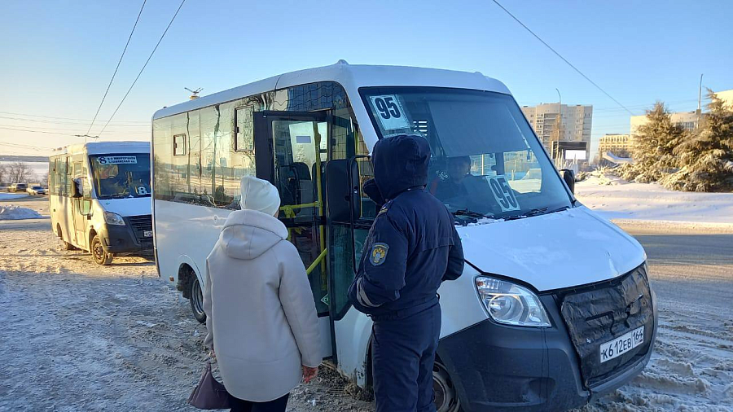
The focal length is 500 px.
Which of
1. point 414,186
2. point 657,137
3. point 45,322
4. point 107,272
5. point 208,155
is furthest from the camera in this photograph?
point 657,137

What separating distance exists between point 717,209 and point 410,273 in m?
20.3

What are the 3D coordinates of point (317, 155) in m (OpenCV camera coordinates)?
(-0.41, -0.42, 4.14)

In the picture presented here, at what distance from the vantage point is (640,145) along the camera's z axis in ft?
102

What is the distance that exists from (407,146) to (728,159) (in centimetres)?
2784

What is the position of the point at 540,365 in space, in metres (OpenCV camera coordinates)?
(1.00, 0.91, 2.85)

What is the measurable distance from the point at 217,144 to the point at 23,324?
150 inches

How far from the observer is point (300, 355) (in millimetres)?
2766

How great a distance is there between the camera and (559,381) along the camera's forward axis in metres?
2.89

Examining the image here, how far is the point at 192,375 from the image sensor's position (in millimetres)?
4836

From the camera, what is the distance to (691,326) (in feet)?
18.1

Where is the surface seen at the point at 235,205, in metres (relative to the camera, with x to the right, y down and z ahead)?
(-1.30, 0.00, 4.95)

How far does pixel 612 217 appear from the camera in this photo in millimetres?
17641

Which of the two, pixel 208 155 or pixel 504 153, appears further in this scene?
pixel 208 155

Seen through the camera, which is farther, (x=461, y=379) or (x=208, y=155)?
(x=208, y=155)

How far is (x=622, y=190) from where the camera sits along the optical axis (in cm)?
2470

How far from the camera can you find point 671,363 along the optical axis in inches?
176

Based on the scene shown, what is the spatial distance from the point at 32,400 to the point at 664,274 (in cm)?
866

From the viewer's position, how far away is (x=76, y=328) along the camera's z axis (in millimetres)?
6328

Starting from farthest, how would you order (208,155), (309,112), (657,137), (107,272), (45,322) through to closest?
1. (657,137)
2. (107,272)
3. (45,322)
4. (208,155)
5. (309,112)

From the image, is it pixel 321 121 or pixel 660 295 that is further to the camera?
pixel 660 295

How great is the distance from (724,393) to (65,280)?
32.7 feet

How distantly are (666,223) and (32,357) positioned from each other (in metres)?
16.5
